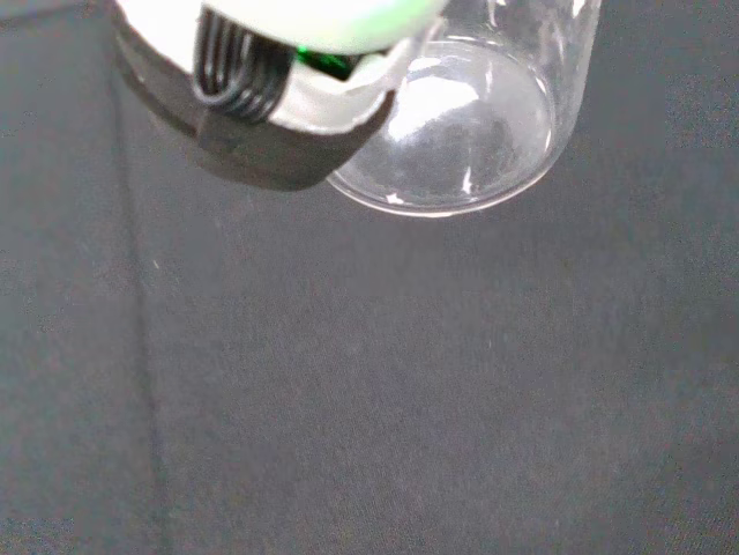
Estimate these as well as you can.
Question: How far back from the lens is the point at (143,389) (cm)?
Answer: about 23.7 cm

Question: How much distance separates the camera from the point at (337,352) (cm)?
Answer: about 24.4 cm

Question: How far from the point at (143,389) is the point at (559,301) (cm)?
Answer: about 14.8 cm

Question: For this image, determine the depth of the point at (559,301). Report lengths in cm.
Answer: about 25.5 cm

